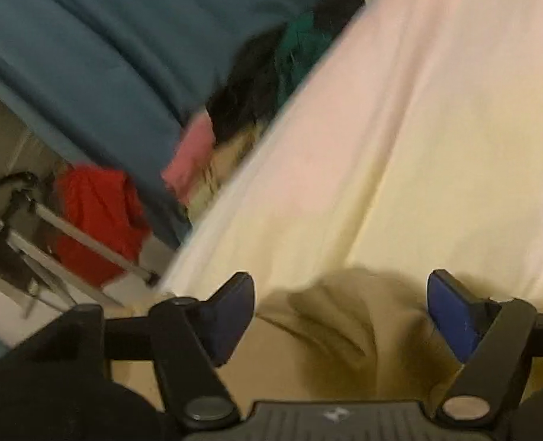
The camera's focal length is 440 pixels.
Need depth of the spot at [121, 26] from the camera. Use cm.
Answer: 123.0 cm
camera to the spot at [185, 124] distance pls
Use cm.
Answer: 133.5 cm
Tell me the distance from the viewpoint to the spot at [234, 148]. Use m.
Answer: 1.087 m
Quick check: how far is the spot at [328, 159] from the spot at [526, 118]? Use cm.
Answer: 14.6 cm
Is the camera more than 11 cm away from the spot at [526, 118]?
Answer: yep
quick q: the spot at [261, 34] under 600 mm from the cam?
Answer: nope
